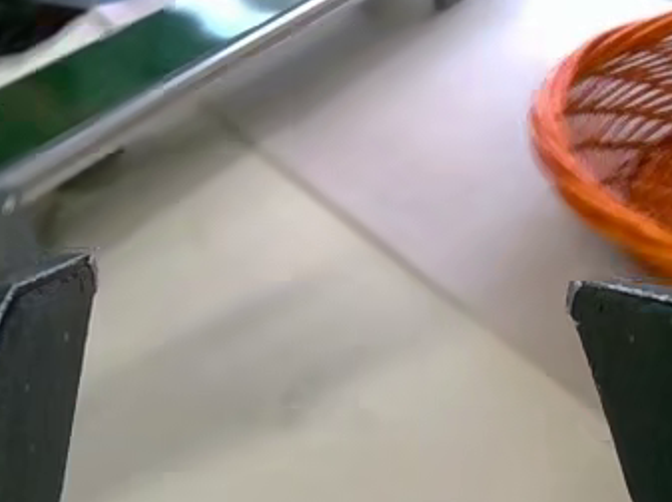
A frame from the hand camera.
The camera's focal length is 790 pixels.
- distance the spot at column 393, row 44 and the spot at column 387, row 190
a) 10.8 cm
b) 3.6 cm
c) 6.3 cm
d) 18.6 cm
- d)
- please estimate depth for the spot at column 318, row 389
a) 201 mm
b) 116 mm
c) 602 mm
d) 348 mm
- d)
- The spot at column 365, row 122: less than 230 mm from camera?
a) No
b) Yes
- a)
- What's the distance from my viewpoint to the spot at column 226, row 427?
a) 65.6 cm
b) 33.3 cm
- b)
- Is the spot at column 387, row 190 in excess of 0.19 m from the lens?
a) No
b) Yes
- b)
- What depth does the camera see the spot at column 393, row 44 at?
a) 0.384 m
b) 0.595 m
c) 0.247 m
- b)
